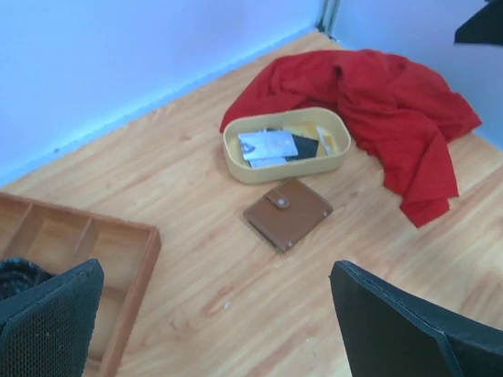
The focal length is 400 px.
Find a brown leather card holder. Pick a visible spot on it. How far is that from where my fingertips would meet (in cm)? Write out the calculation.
Where the fingertips would meet: at (215, 263), depth ≈ 14.9 cm
Brown leather card holder: at (289, 210), depth ≈ 55.5 cm
Ahead = object depth − fingertip depth = 55.5 − 14.9 = 40.6 cm
Right of the fingertips ≈ 10.2 cm
Down from the fingertips ≈ -2.4 cm
Total distance = √(ahead² + right² + down²) = √(40.6² + 10.2² + (-2.4)²) = 41.9 cm
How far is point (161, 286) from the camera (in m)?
0.508
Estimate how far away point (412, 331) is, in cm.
8.6
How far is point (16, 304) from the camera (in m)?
0.096
